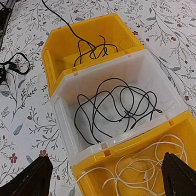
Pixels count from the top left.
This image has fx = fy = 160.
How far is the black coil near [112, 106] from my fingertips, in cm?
Approx. 18.9 centimeters

